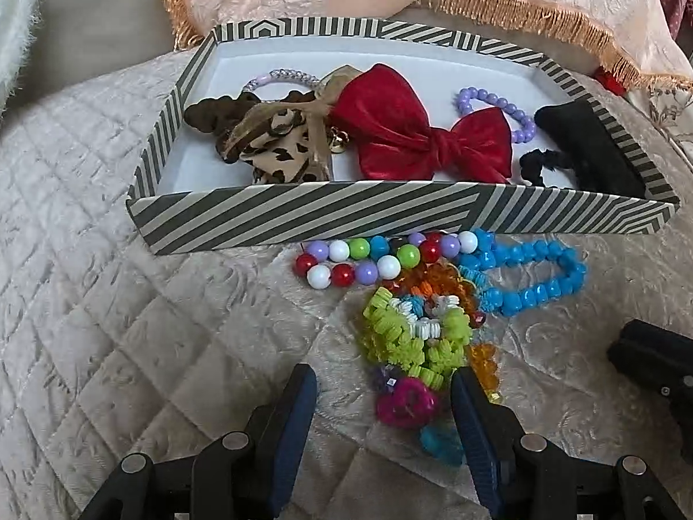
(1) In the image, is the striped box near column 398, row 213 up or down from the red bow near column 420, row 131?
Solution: down
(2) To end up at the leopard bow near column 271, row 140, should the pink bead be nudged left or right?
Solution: left
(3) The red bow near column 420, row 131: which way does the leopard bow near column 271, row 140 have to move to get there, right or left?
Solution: right
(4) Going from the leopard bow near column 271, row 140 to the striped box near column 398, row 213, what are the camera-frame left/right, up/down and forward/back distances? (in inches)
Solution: right by 2 / down by 1 / forward by 1
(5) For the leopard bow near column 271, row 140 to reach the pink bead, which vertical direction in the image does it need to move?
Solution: down
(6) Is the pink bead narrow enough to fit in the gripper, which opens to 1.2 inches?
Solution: Yes
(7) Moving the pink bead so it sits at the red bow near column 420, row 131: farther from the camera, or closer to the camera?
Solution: farther
